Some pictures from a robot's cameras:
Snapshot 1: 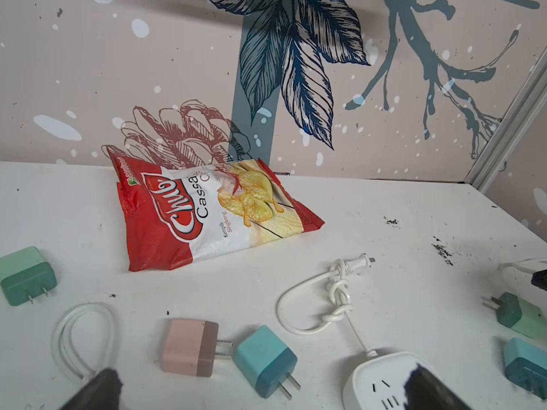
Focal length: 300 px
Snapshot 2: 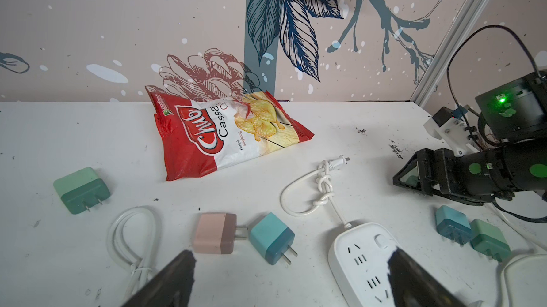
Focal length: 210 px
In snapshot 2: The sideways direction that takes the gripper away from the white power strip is left.
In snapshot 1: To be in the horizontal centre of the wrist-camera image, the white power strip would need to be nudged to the left.
